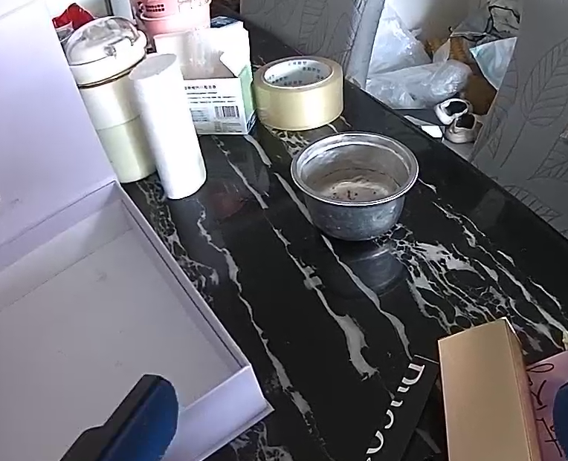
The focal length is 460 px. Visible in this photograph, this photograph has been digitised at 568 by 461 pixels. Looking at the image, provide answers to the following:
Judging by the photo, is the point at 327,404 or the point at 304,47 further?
the point at 304,47

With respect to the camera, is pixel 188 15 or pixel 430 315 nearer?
pixel 430 315

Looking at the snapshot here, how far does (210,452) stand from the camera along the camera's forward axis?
254 mm

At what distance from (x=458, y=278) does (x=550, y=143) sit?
0.29 metres

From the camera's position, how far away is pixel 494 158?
1.824 feet

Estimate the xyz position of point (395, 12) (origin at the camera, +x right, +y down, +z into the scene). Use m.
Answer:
(0.501, -1.055, 1.971)

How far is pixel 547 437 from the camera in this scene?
0.20m

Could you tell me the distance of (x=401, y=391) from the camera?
243mm

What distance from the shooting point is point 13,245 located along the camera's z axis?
33.6 centimetres

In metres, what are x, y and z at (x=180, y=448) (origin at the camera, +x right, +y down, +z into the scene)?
(-0.062, 0.120, 0.232)

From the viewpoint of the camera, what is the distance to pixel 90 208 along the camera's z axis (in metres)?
0.37

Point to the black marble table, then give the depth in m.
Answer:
(289, 280), 0.347 m

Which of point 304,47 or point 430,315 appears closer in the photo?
point 430,315

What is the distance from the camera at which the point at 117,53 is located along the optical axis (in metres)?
0.37

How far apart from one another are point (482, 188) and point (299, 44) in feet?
1.53

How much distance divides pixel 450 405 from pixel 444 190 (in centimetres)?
23.1

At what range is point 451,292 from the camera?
31.9 centimetres

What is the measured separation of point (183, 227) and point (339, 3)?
0.42 metres
